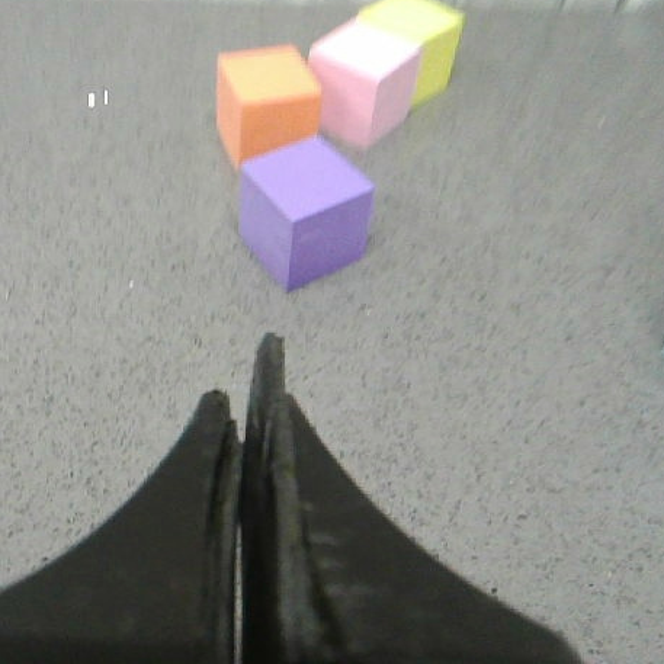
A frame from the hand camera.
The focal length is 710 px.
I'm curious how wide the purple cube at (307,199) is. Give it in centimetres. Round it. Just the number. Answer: 9
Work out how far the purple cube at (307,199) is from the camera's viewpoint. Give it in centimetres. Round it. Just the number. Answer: 41
